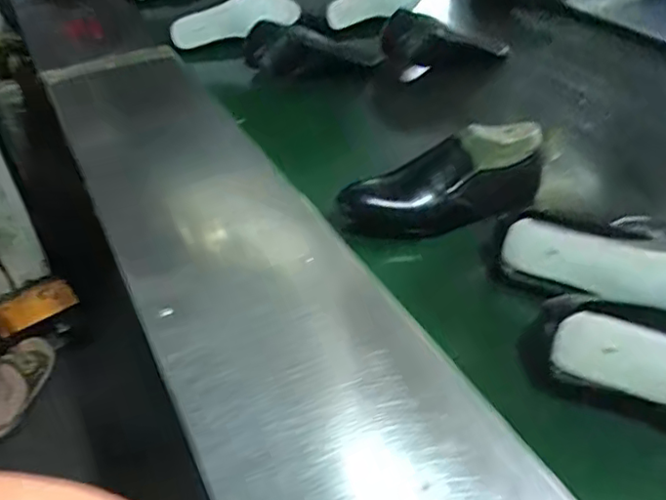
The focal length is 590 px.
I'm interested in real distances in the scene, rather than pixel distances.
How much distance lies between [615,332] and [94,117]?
2.913 ft

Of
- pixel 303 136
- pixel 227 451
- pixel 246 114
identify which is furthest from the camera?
pixel 303 136

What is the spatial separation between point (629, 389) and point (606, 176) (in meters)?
1.573

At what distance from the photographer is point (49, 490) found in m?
0.300

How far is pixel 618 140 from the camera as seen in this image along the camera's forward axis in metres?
1.789

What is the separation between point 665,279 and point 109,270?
3.954 feet

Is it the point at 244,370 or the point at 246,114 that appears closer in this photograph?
the point at 244,370

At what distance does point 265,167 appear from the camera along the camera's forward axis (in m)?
1.297

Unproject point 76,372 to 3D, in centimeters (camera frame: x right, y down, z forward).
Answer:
(-66.1, 31.6, 152.3)

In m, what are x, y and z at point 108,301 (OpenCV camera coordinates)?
(-0.548, 0.125, 1.446)

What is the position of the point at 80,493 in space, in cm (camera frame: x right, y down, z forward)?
(-12.8, 12.3, 29.9)

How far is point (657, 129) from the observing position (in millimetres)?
1869

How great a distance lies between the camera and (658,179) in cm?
195.1

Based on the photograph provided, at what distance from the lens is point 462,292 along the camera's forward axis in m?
0.738

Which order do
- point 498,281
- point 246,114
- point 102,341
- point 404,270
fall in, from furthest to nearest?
point 102,341 > point 246,114 > point 404,270 > point 498,281

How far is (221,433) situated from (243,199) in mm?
948

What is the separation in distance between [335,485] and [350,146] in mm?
993

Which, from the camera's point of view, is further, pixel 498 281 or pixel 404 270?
pixel 404 270

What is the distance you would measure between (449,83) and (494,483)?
0.938 meters

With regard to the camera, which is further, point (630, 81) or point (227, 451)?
point (630, 81)

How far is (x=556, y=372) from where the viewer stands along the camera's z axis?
50.9cm

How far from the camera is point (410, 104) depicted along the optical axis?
1.253 meters

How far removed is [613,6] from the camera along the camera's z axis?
142.5 cm
